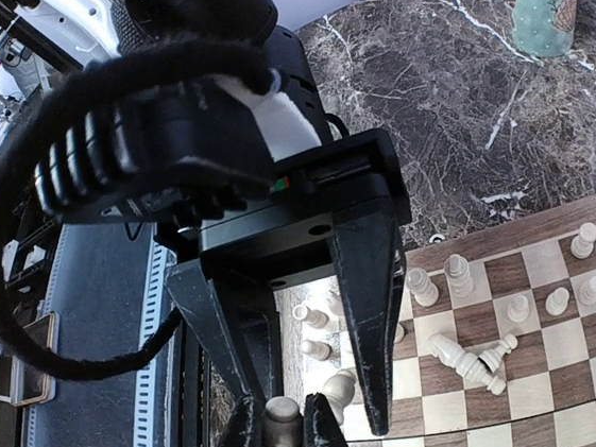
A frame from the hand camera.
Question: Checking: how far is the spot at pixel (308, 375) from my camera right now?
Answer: From where the picture was taken, the spot at pixel (308, 375) is about 27.9 cm away.

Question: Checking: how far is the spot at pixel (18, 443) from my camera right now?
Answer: From where the picture was taken, the spot at pixel (18, 443) is about 49.8 cm away.

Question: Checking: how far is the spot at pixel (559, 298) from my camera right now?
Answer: From where the picture was taken, the spot at pixel (559, 298) is about 19.5 cm away.

